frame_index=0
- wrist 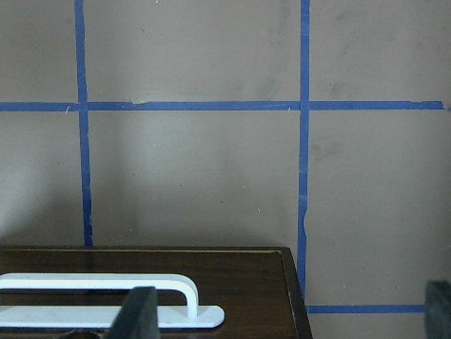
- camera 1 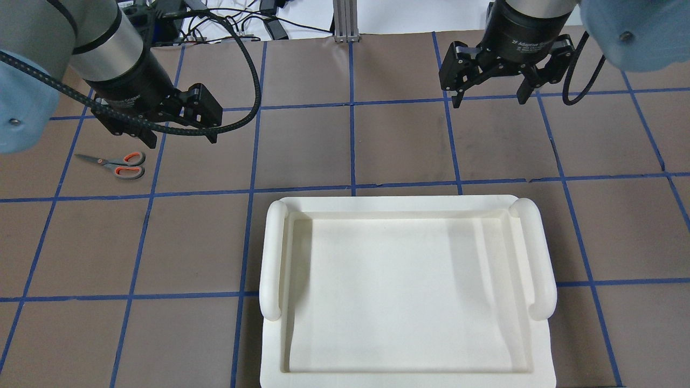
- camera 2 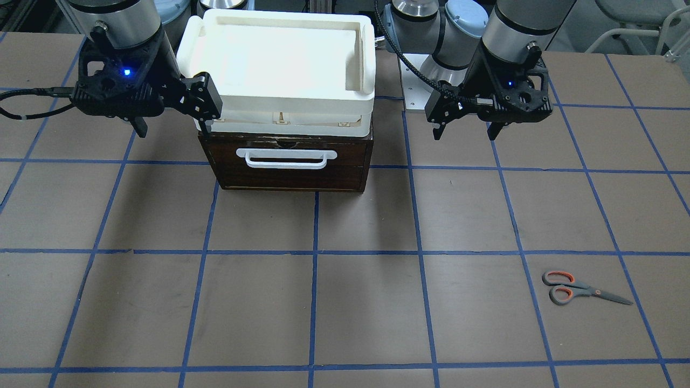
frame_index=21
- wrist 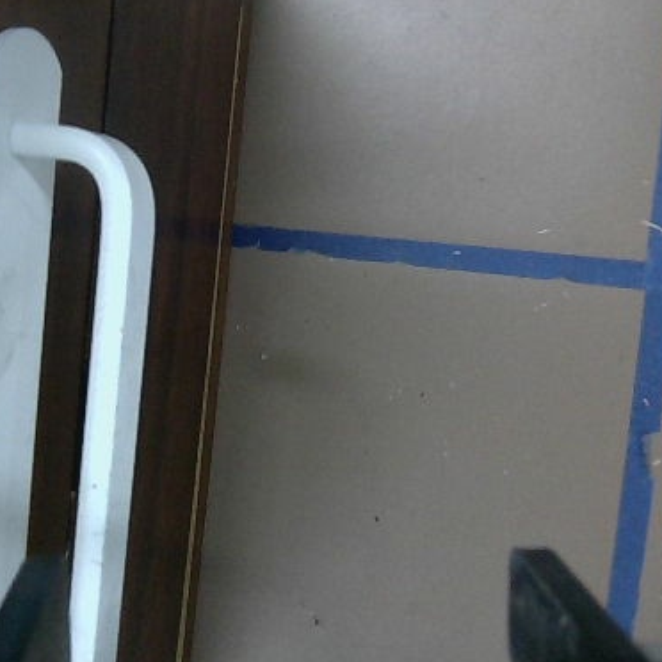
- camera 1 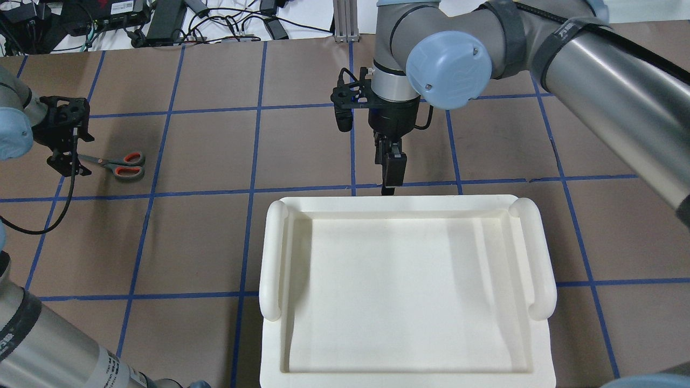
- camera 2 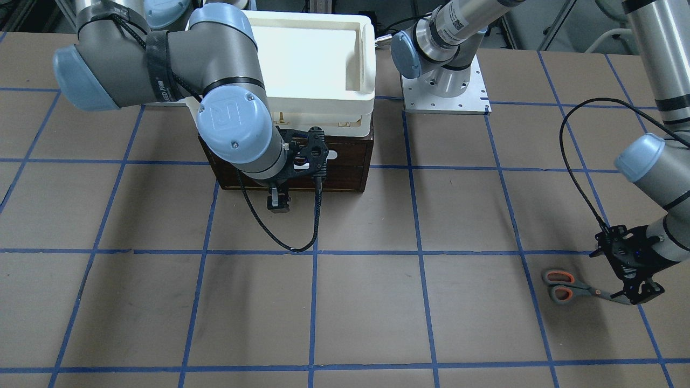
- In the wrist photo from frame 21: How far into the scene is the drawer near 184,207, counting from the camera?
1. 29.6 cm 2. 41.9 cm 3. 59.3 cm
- 1
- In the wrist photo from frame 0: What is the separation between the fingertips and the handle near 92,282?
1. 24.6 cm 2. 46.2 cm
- 1
